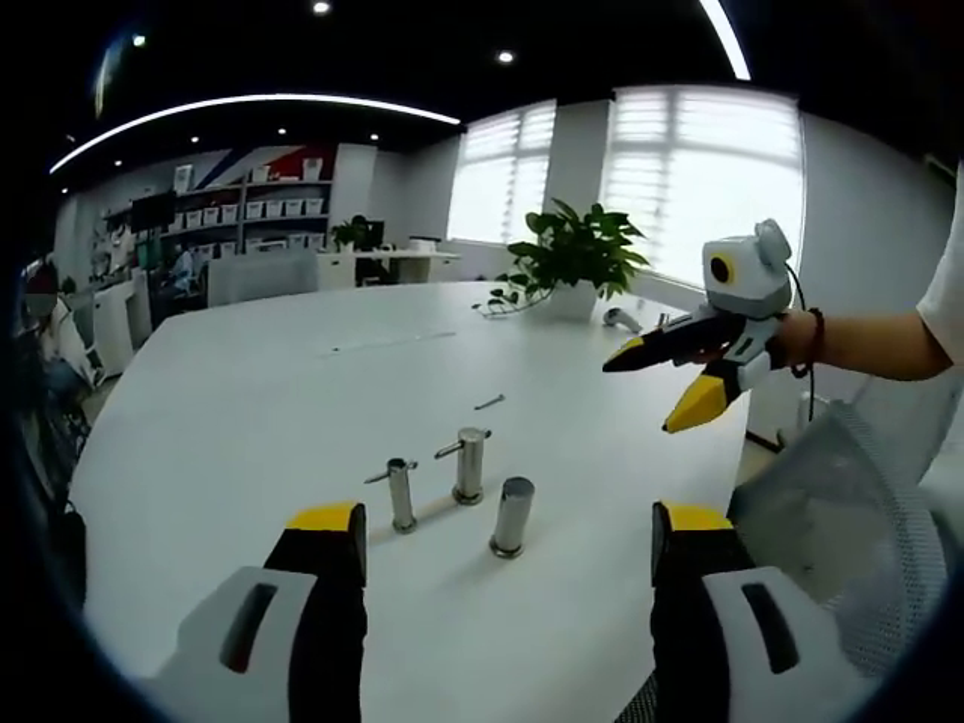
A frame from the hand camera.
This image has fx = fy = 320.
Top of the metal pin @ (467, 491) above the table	6.4 centimetres
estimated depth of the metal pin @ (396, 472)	18.5 centimetres
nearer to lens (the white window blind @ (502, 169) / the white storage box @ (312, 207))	The white window blind
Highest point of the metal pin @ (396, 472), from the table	6.4 centimetres
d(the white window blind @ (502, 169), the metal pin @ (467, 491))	392.5 centimetres
